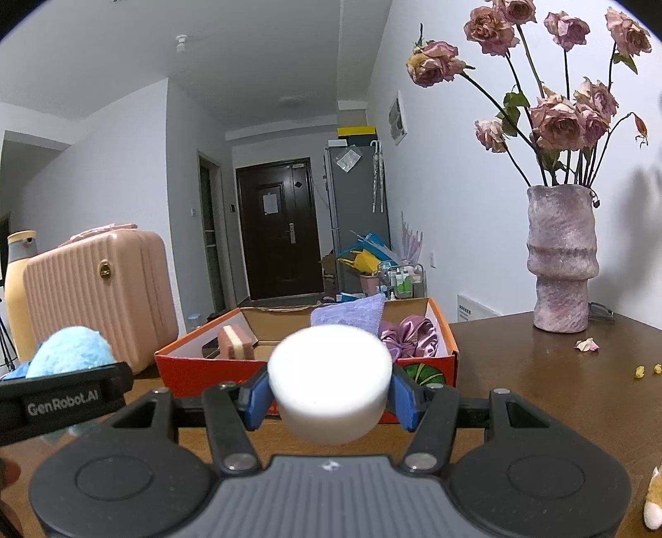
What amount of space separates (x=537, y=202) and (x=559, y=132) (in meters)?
0.175

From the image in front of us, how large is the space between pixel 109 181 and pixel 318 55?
2.387 m

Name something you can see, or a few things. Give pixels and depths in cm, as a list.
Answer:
- white foam puck (329,383): 11.9 cm

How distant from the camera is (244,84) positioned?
269.5cm

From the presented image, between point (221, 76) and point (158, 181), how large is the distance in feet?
4.284

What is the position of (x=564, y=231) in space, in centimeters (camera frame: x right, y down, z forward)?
(35.7, -10.3, 36.4)

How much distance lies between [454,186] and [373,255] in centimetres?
129.4

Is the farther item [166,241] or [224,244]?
[224,244]

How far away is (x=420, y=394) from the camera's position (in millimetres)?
101

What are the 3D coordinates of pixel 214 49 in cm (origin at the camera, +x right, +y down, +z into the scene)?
(-103.0, -219.2, 189.4)

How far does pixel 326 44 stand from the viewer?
2.100 m

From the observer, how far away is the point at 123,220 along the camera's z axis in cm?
237.8

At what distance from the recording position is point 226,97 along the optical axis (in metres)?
2.927

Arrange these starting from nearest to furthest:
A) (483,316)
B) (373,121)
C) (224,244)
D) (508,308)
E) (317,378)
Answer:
(317,378) → (508,308) → (483,316) → (373,121) → (224,244)

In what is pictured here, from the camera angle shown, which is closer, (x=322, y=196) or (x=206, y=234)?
(x=206, y=234)

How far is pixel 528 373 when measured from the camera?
31.7cm

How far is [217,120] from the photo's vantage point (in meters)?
3.531

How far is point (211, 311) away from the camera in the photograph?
3352 mm
